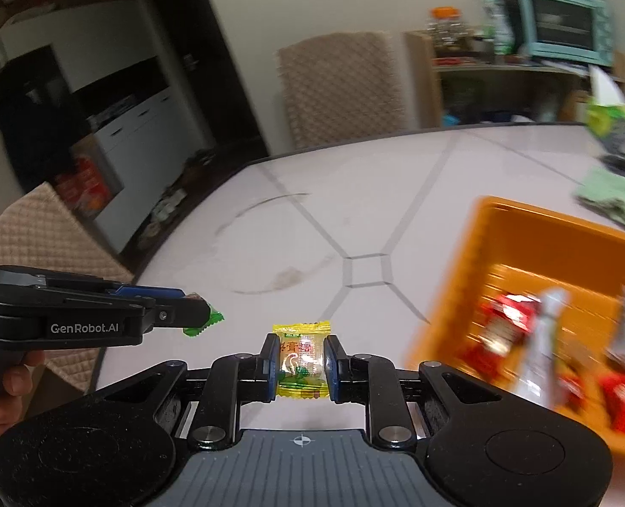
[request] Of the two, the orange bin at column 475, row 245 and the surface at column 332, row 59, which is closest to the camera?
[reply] The orange bin at column 475, row 245.
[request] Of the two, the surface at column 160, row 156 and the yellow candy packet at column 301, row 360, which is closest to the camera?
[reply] The yellow candy packet at column 301, row 360.
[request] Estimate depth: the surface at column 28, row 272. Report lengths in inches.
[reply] 5.7 inches.
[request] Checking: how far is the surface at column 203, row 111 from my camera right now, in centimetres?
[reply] 285.0 centimetres.
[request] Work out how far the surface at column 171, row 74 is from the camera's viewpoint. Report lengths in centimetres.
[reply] 251.2 centimetres.
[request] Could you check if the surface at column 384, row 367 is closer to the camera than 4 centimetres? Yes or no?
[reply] No.
